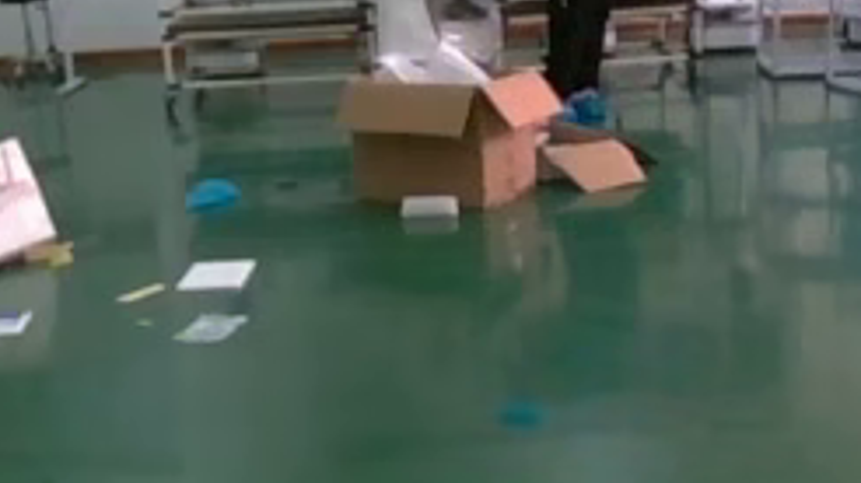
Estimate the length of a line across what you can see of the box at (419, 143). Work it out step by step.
True size ≈ 60.7 cm
Edge pixels: (356, 146), (534, 138)
Size in the image = √((534 - 356)² + (146 - 138)²) = 178 px
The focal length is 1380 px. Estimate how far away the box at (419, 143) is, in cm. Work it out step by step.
Distance from the camera = focal length × true size / size in the image = 1380 × 60.7 / 178 = 470.6 cm
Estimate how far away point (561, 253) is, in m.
4.228
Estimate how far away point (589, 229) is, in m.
4.470
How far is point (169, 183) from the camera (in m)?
5.325
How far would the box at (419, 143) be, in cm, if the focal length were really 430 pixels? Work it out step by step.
Distance from the camera = focal length × true size / size in the image = 430 × 60.7 / 178 = 146.6 cm
